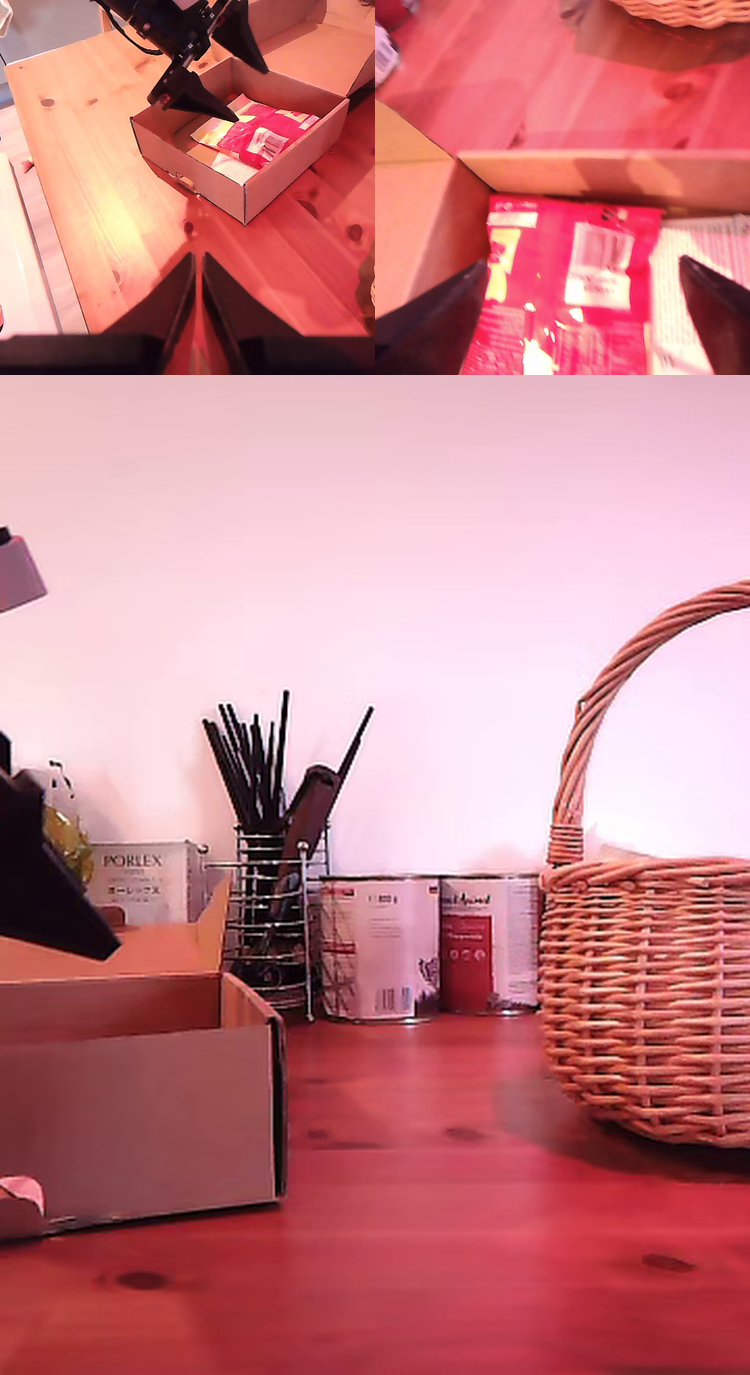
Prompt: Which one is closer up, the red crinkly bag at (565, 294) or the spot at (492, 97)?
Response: The red crinkly bag at (565, 294)

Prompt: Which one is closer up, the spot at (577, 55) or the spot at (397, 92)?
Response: The spot at (577, 55)

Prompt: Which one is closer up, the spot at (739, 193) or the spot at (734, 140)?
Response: The spot at (739, 193)

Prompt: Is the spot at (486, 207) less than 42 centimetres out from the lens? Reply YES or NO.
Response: YES

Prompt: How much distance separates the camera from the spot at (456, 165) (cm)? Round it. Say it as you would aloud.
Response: Twenty-two centimetres

